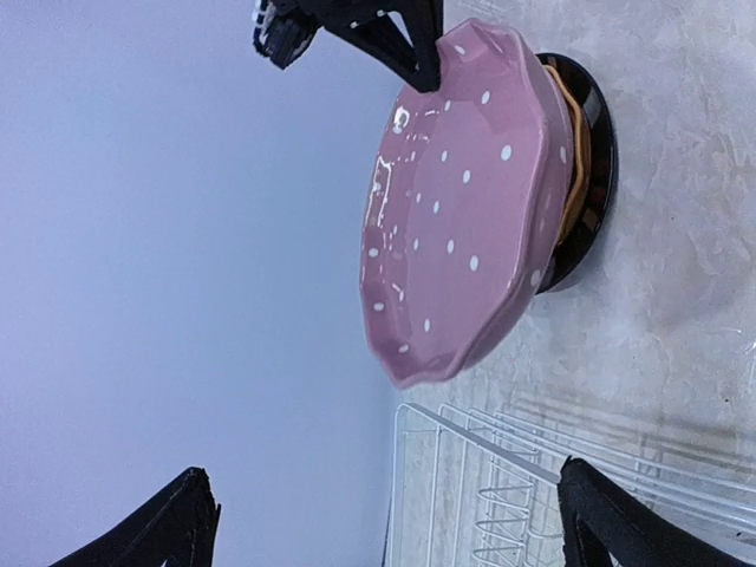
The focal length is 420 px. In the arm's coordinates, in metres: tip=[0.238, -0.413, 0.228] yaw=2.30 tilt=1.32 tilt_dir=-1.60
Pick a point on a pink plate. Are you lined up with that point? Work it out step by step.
Pink plate: pixel (474, 162)
Spot straight below the gripper: (749, 400)
Gap right in the picture: about -0.055 m
Gap up in the picture: about 0.136 m
Picture right, in the arm's axes = (cos(yaw), sin(yaw)) = (cos(2.30), sin(2.30)) = (-0.666, 0.746)
Picture up, in the arm's axes = (-sin(yaw), cos(yaw)) = (-0.746, -0.666)
Move = gap right * picture right + gap up * picture up = -0.055 * (-0.666, 0.746) + 0.136 * (-0.746, -0.666) = (-0.065, -0.132) m
Target = tip + move = (0.238, -0.413) + (-0.065, -0.132) = (0.173, -0.545) m
Length of the move = sqrt((-0.065)^2 + (-0.132)^2) = 0.147 m
Lined up (within 0.02 m)? 0.147 >= 0.02, so no
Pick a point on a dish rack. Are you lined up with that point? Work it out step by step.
Dish rack: pixel (476, 473)
Spot straight below the gripper: (749, 400)
Gap right in the picture: about -0.315 m
Gap up in the picture: about -0.069 m
Picture right, in the arm's axes = (cos(yaw), sin(yaw)) = (cos(2.30), sin(2.30)) = (-0.666, 0.746)
Picture up, in the arm's axes = (-sin(yaw), cos(yaw)) = (-0.746, -0.666)
Move = gap right * picture right + gap up * picture up = -0.315 * (-0.666, 0.746) + (-0.069) * (-0.746, -0.666) = (0.261, -0.189) m
Target = tip + move = (0.238, -0.413) + (0.261, -0.189) = (0.499, -0.602) m
Length of the move = sqrt(0.261^2 + (-0.189)^2) = 0.322 m
Lined up (within 0.02 m)? 0.322 >= 0.02, so no
